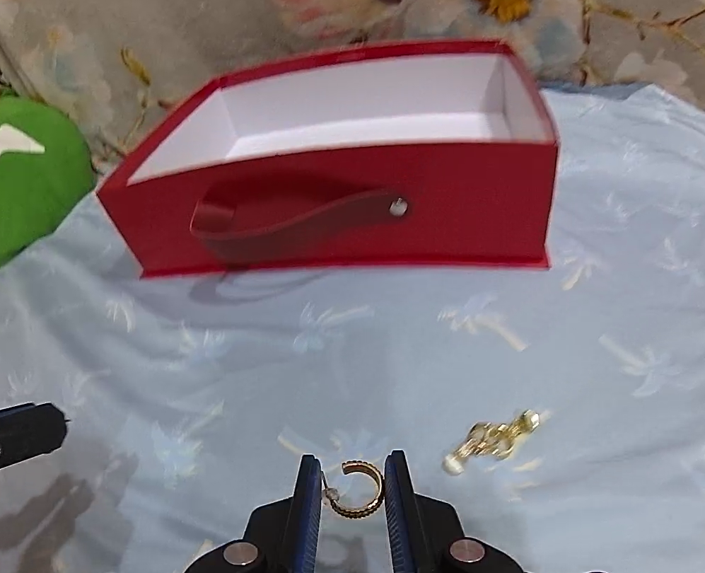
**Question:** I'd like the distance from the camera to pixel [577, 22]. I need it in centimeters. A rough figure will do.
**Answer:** 41

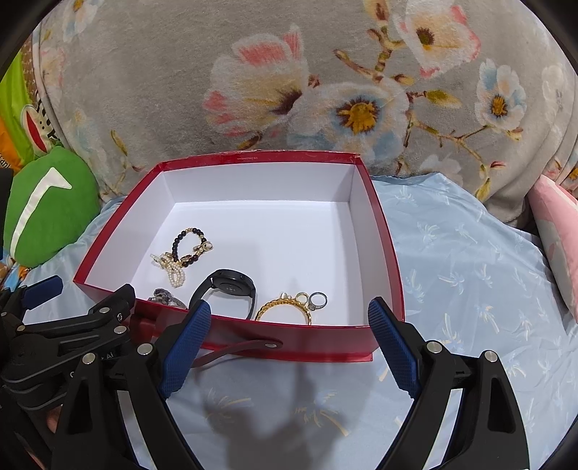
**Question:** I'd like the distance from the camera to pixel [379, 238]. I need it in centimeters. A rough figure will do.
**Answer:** 21

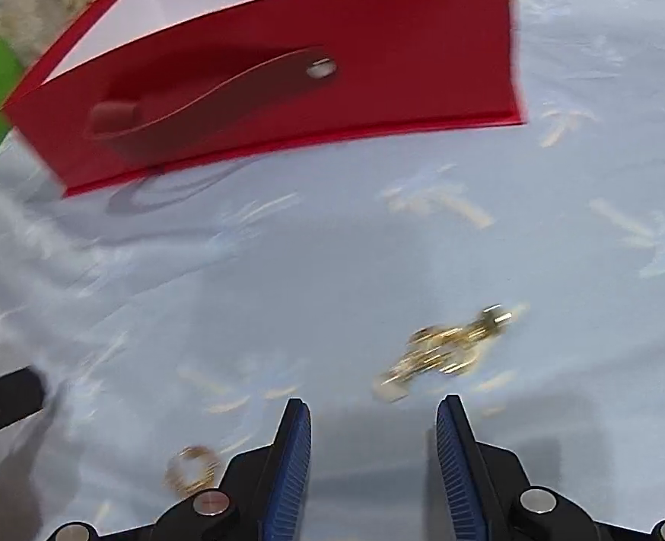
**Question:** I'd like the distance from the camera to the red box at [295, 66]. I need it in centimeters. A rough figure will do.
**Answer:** 22

